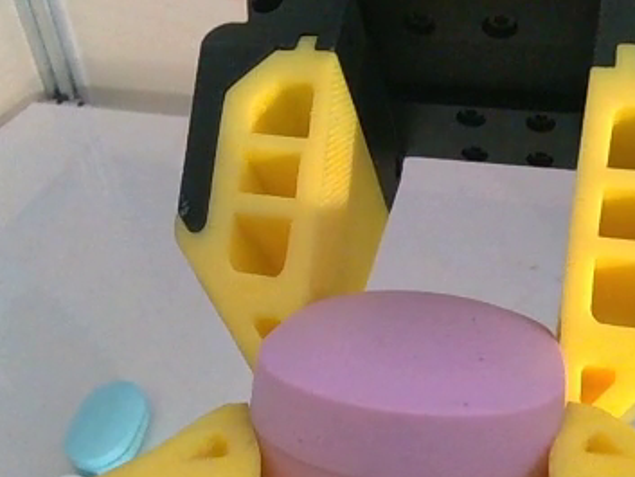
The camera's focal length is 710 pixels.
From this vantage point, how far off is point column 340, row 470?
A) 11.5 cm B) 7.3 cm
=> B) 7.3 cm
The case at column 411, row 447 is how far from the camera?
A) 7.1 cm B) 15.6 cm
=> A) 7.1 cm
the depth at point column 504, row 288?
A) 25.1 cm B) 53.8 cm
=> B) 53.8 cm
